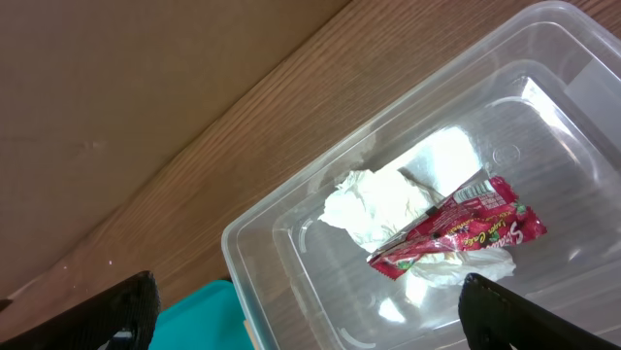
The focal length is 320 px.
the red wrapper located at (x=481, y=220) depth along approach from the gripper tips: 139 mm.
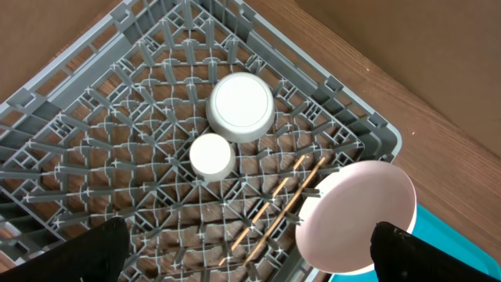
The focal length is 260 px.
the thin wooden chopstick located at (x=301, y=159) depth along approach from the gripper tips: 339 mm.
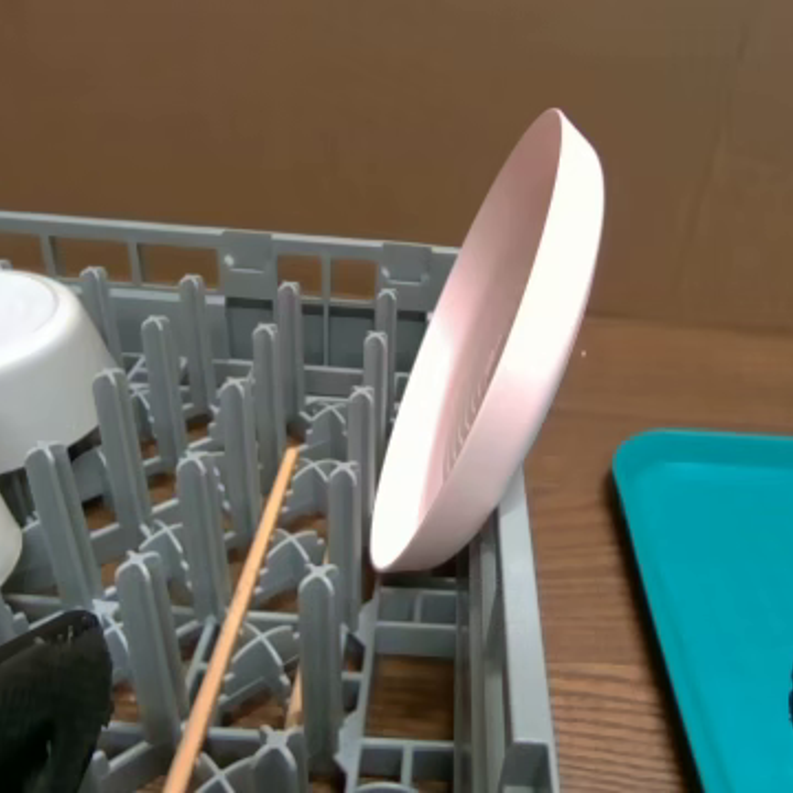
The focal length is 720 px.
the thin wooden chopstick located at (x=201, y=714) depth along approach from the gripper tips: 89 mm.
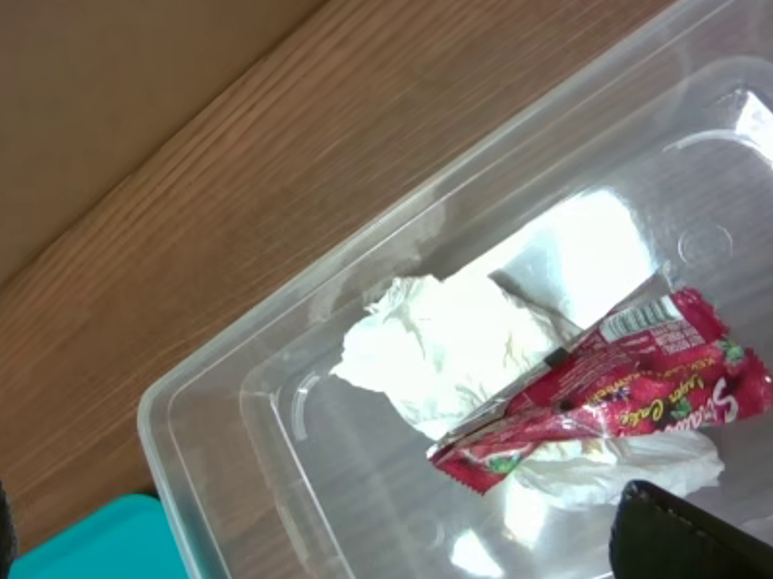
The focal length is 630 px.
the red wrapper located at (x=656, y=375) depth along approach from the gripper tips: 140 mm.
